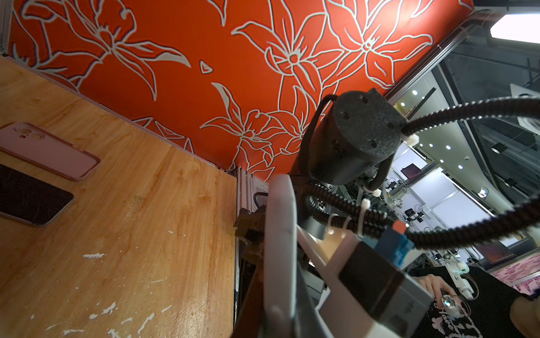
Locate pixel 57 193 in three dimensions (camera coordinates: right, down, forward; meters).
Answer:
(-0.396, 0.042, 0.368)

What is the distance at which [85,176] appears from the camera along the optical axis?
0.419 meters

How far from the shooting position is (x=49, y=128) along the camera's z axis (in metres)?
0.435

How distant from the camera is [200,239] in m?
0.516

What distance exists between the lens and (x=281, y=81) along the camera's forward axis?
0.656 metres

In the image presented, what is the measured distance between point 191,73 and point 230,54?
13.7 centimetres

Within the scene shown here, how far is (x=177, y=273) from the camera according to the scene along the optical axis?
1.406 feet

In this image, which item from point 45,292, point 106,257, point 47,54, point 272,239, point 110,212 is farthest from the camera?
point 47,54

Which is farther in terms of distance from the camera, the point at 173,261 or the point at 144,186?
the point at 144,186

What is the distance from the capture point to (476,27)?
59.5cm

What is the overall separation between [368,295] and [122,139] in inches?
25.85

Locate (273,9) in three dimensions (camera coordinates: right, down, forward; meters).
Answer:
(0.008, -0.425, 0.533)

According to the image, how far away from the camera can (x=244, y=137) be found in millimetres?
771

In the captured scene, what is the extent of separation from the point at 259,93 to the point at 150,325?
62.3 cm

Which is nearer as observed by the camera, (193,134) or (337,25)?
(337,25)

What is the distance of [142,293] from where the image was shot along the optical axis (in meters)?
0.369

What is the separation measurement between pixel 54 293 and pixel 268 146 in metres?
0.656

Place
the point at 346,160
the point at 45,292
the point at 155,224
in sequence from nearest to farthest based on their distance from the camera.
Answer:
1. the point at 346,160
2. the point at 45,292
3. the point at 155,224

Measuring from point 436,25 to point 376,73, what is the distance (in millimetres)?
215

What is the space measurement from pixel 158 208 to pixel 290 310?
51.8 cm

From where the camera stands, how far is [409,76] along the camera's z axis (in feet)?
2.244

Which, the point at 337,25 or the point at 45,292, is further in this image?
the point at 337,25

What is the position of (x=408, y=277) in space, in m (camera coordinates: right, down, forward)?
(0.064, 0.047, 0.089)
